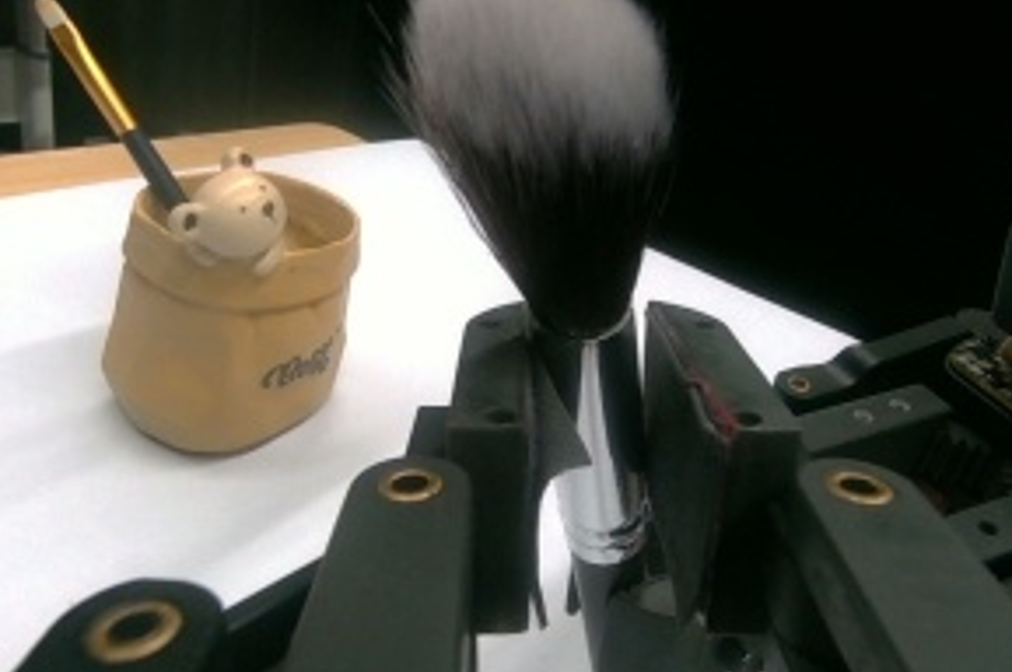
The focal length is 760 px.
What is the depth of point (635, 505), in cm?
11.1
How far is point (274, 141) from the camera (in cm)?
59.0
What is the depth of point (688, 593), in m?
0.084
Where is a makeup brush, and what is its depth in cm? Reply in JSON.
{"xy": [64, 29], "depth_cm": 23.0}
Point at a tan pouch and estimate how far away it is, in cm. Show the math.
Location: (222, 348)
Edges: (121, 292), (345, 333)
Size in the image = √((345 − 121)² + (333 − 292)²) = 228 px
Physical size ≈ 7.5 cm
Depth = focal length × physical size / size in the image = 760 × 7.5 / 228 = 25.0 cm
